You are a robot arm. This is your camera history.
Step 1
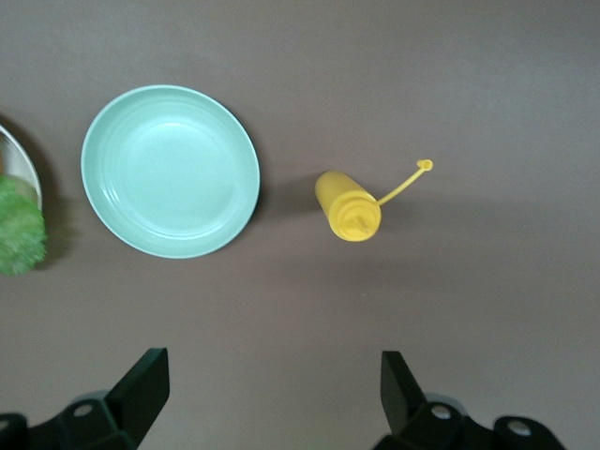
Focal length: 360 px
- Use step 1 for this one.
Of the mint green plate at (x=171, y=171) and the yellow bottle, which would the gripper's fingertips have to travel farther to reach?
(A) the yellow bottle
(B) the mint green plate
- B
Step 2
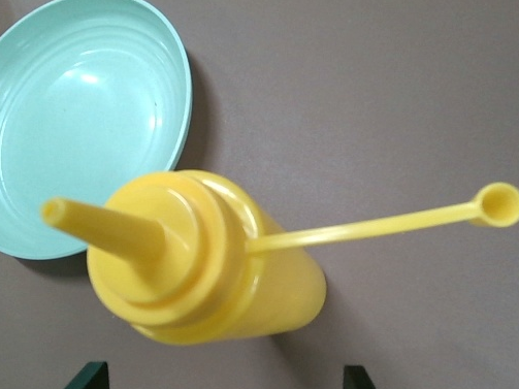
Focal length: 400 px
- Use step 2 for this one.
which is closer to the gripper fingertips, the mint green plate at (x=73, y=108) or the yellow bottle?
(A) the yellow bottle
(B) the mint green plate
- A
